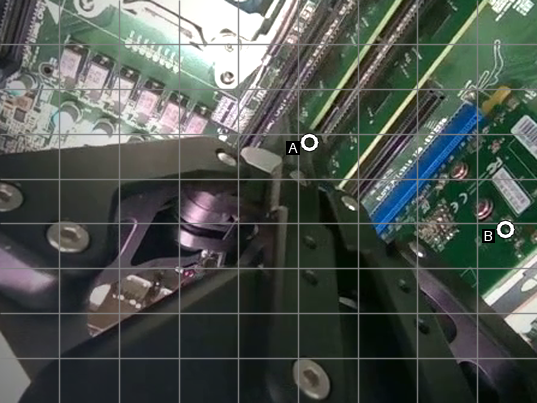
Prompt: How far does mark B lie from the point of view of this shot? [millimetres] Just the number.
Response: 141

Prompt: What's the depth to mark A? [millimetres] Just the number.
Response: 153

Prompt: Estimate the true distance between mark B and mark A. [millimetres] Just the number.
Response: 63

